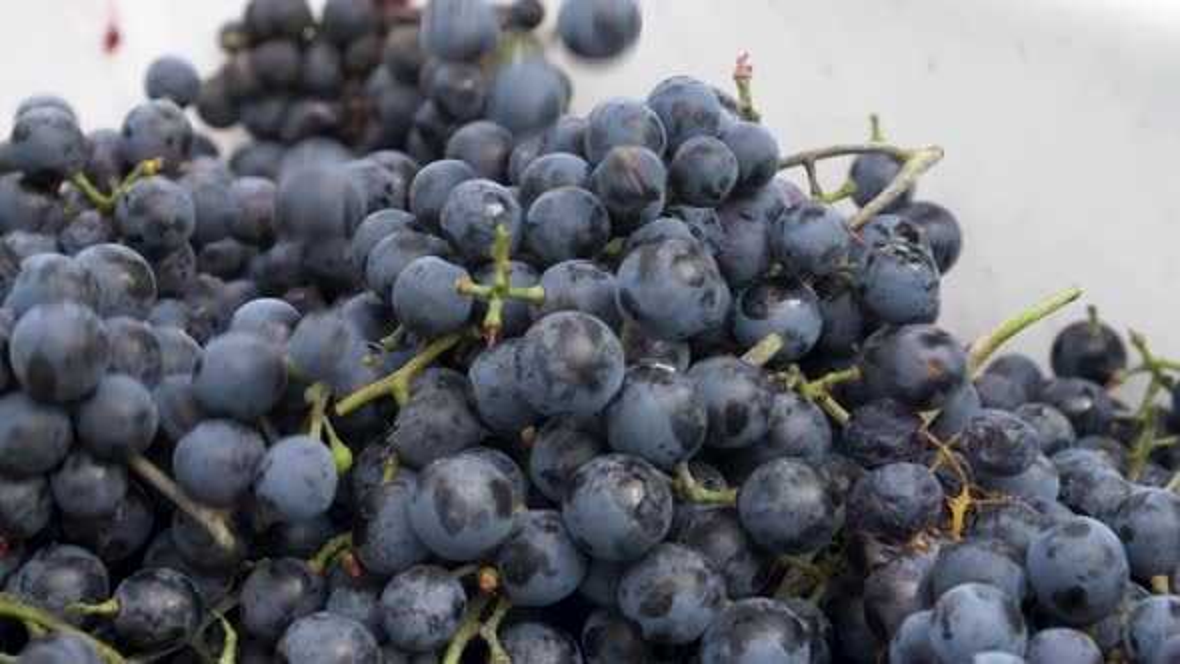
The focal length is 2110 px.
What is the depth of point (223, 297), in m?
0.320
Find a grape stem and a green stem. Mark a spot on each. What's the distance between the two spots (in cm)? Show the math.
Grape stem: pixel (891, 191), depth ~ 31.0 cm
Green stem: pixel (403, 375), depth ~ 27.6 cm
Gap across the image ~ 7.3 cm
Depth gap = 31.0 - 27.6 = 3.4 cm
Distance = sqrt(gap across the image**2 + depth gap**2) = sqrt(7.3**2 + 3.4**2) = 8.1 cm
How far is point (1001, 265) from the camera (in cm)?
37.1
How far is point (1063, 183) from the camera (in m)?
0.370
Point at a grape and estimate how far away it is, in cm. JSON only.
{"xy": [617, 507], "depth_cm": 25.3}
